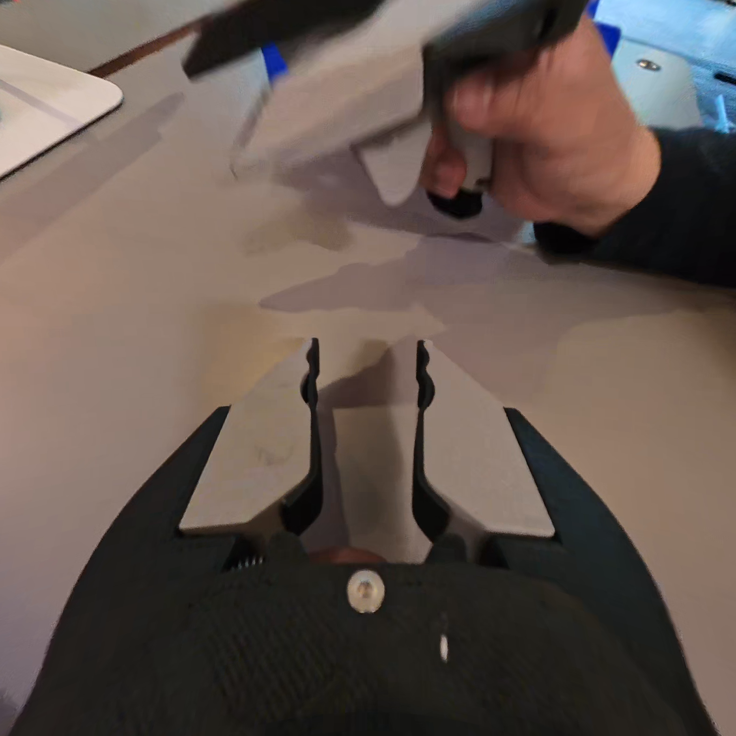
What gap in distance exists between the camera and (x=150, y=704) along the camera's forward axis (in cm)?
3.9

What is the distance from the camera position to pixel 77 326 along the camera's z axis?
18.0 cm

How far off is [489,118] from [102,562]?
6.98 inches

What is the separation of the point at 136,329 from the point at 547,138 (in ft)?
0.753

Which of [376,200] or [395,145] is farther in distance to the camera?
[376,200]

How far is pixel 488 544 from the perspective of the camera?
62 millimetres

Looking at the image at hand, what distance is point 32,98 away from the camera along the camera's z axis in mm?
265

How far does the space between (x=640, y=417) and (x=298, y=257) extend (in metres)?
0.241

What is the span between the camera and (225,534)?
0.062 metres

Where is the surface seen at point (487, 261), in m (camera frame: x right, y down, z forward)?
(0.090, -0.081, 0.240)

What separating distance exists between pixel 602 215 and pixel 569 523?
20.8cm

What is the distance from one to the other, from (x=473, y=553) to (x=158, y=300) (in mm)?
212

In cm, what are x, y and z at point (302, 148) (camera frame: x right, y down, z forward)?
(-2.0, -6.9, 10.0)

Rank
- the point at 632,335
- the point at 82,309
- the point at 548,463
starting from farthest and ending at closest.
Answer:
the point at 632,335 > the point at 82,309 > the point at 548,463

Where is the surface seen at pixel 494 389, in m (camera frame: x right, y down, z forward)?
(0.076, 0.013, 0.190)

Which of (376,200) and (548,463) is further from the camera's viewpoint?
(376,200)

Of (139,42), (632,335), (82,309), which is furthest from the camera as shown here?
(139,42)

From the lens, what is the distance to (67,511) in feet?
0.458

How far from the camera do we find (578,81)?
0.406 ft

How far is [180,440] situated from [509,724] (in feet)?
0.537

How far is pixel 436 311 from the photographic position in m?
0.213

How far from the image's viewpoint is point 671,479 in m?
0.176

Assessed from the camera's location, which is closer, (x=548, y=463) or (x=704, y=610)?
(x=548, y=463)
